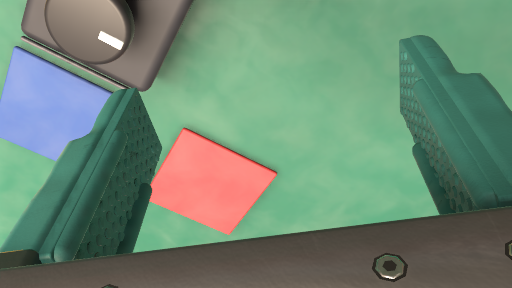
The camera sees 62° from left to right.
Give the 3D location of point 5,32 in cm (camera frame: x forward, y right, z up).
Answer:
(33.9, -20.0, 8.9)

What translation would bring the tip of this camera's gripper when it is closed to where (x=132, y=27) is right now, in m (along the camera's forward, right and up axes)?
(0.117, -0.083, 0.058)

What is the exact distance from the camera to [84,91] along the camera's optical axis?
361 mm

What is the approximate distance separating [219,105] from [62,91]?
13.4 centimetres

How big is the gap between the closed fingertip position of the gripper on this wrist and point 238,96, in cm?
21.3

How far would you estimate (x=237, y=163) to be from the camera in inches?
15.69

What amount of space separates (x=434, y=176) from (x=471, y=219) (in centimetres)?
5.6

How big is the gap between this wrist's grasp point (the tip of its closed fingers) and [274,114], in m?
0.220

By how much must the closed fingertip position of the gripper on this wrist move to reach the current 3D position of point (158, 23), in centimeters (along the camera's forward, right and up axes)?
(14.1, -7.2, 6.7)

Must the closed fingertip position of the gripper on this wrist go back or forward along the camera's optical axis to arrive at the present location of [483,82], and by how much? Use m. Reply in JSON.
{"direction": "back", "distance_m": 0.045}

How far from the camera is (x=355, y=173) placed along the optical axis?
406 millimetres

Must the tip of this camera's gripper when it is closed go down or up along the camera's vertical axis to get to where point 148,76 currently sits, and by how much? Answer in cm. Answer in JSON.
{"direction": "up", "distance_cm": 3.4}

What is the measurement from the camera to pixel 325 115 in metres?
0.371

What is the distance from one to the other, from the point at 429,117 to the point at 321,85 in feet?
0.829

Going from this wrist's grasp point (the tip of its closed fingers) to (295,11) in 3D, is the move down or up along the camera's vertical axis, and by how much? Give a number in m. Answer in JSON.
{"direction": "up", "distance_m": 0.084}

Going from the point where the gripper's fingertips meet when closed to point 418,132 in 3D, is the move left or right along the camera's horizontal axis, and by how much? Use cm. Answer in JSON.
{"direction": "right", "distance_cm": 4.4}

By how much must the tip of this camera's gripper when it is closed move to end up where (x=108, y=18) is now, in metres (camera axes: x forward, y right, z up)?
(0.108, -0.095, 0.061)

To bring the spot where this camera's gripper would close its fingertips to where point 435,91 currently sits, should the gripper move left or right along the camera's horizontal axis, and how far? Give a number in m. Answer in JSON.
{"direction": "right", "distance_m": 0.041}

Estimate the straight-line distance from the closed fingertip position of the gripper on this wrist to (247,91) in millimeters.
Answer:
210

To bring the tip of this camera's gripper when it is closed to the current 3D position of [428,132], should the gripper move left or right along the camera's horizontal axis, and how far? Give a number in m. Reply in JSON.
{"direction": "right", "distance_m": 0.043}
